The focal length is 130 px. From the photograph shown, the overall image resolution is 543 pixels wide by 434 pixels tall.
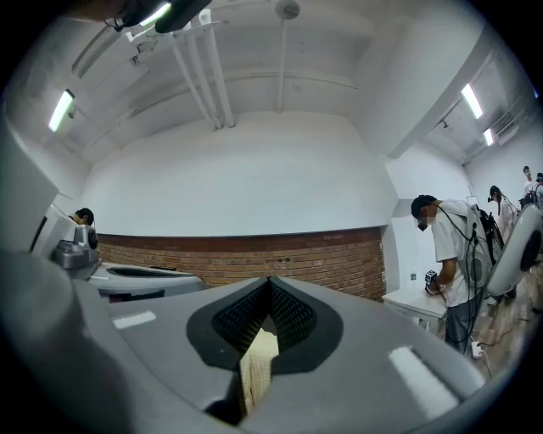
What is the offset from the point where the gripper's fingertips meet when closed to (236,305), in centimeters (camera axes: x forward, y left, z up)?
(-3.7, 1.5, -0.4)

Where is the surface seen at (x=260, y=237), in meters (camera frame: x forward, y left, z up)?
(1.179, 0.099, -0.212)

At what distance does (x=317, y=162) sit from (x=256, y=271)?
49.26 inches

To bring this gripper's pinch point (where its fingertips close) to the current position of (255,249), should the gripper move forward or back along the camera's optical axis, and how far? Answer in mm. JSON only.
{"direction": "forward", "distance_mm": 1047}

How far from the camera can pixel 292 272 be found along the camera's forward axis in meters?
1.099

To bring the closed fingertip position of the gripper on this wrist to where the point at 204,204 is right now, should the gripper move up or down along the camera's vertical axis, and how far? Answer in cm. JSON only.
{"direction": "up", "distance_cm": 15.1}

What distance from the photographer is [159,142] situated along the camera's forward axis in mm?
1395

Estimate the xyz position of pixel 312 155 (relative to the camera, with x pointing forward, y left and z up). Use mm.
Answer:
(1279, -455, 647)

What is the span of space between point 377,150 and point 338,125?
63.6 cm

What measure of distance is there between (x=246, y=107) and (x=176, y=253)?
2005 mm

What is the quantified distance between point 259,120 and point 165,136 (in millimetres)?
1445

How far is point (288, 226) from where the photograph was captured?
1.076m

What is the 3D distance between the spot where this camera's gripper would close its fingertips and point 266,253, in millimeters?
1080

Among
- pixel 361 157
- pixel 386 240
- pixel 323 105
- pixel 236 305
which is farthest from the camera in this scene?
pixel 323 105

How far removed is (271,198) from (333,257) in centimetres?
82.0

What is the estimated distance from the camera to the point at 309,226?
107.7cm

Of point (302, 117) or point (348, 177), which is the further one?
point (302, 117)

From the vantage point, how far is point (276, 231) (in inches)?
41.95

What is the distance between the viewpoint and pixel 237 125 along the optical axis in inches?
55.80

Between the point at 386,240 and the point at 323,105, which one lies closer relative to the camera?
the point at 386,240

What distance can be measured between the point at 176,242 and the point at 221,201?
27.04 inches

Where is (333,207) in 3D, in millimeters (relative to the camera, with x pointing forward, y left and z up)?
(1123, -581, 73)

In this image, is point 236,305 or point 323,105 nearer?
point 236,305

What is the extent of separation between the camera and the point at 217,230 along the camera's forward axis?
106.3 cm

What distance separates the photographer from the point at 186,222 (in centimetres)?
108.0

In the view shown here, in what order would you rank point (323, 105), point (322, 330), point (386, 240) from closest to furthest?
point (322, 330)
point (386, 240)
point (323, 105)

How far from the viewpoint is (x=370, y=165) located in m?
1.268
